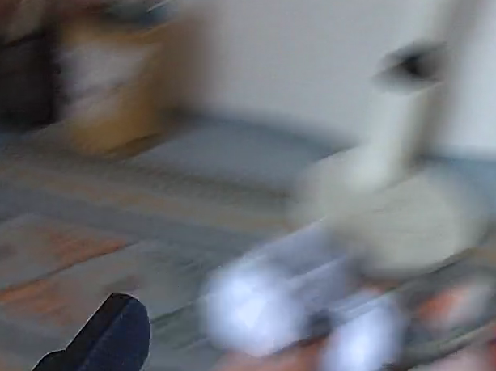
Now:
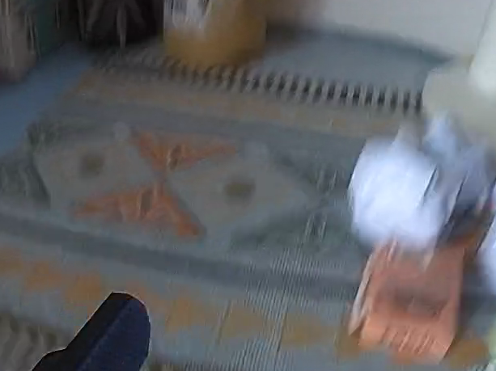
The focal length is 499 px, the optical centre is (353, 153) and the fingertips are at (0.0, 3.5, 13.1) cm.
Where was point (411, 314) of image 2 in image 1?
out of view
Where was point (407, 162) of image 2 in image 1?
[264, 277]
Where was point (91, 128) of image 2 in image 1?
out of view
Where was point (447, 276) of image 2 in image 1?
out of view
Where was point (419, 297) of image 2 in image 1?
out of view
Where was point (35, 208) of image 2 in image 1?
out of view
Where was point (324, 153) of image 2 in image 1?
[208, 251]
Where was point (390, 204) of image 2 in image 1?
[248, 314]
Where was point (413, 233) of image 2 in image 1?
[268, 338]
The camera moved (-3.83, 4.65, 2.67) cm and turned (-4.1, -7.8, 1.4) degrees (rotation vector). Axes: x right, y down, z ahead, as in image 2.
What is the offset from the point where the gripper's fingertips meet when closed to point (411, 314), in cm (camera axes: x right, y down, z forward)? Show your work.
Match in image 1: out of view, so can't triangulate
Depth by eye ≈ 21.1 cm
Right of the camera ≈ 2.5 cm
Down from the camera ≈ 7.1 cm
Offset = (right, down, depth) - fingertips = (2.5, 7.1, 21.1) - (0.0, 3.5, 13.1) = (2.5, 3.6, 8.0) cm
Between the fingers? no
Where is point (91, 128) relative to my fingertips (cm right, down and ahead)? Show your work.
Match in image 1: out of view, so can't triangulate
Depth by eye ≈ 31.7 cm
Right of the camera ≈ -18.5 cm
Down from the camera ≈ -1.8 cm
Offset = (right, down, depth) - fingertips = (-18.5, -1.8, 31.7) - (0.0, 3.5, 13.1) = (-18.5, -5.3, 18.6) cm
Between the fingers? no
